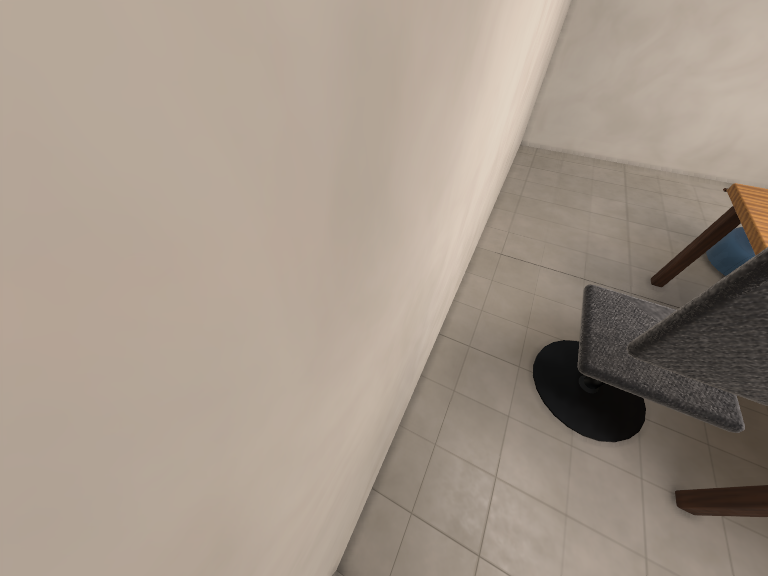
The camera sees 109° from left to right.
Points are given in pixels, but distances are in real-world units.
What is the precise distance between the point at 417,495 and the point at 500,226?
2075mm

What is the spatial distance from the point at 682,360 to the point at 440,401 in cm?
99.7

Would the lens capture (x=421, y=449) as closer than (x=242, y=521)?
No

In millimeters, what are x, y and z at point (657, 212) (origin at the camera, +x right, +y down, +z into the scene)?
(2475, -683, 2493)

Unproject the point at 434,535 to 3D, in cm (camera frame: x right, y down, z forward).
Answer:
(21.4, 105.1, 117.0)

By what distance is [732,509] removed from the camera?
1.021m

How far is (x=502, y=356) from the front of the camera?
1665mm

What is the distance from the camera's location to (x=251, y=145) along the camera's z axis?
0.401 feet

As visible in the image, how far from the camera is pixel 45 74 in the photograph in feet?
0.218

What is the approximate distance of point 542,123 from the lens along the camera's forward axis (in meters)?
3.111

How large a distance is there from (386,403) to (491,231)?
2024mm

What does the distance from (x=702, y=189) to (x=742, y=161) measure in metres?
0.378

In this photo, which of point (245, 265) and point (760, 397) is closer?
point (245, 265)

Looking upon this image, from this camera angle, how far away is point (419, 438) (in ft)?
4.590

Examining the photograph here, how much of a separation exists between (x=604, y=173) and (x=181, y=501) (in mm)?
3927

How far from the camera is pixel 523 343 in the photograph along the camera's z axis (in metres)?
1.715

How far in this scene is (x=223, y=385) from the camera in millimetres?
159

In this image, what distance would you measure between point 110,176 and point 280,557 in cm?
49.6

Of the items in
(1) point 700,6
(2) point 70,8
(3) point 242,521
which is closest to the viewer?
(2) point 70,8

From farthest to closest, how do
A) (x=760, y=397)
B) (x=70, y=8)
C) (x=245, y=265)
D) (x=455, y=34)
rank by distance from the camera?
1. (x=760, y=397)
2. (x=455, y=34)
3. (x=245, y=265)
4. (x=70, y=8)

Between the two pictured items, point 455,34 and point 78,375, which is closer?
point 78,375

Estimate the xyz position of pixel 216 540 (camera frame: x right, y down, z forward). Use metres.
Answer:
(-0.128, 0.193, 0.210)

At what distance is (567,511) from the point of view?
3.970 feet
